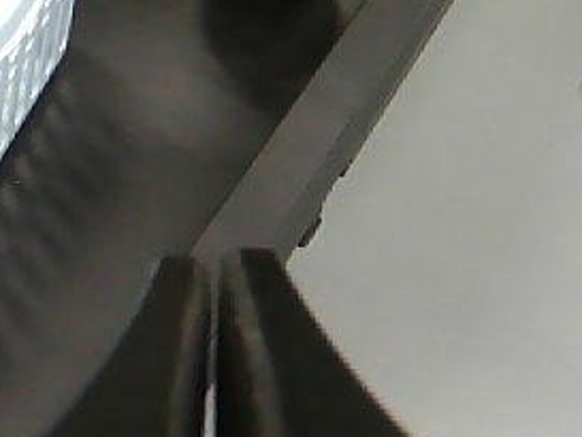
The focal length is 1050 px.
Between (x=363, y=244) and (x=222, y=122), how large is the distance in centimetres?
83.8

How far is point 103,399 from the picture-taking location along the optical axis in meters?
0.087

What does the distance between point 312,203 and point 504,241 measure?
96.5cm

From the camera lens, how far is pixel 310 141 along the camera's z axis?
16.81 inches

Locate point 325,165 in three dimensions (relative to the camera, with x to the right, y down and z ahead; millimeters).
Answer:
(14, -21, 435)

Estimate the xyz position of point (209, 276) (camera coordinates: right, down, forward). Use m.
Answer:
(-0.026, 0.018, 0.339)

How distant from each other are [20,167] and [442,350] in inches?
33.93

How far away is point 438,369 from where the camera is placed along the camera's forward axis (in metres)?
1.261

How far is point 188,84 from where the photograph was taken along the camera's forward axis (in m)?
0.531

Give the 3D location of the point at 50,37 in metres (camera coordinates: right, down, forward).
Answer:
(-0.108, -0.080, 0.461)

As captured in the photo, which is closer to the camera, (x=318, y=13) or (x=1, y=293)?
(x=1, y=293)

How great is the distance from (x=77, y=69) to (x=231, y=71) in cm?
7.9

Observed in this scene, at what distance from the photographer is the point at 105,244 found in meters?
0.470

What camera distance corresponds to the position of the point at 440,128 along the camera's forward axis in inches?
58.10

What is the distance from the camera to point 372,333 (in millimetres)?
1269

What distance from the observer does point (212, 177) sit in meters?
0.502

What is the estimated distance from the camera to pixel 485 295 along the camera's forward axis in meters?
1.322

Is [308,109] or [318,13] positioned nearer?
[308,109]

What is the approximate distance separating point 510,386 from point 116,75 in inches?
33.35

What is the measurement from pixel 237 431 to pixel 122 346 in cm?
1.4
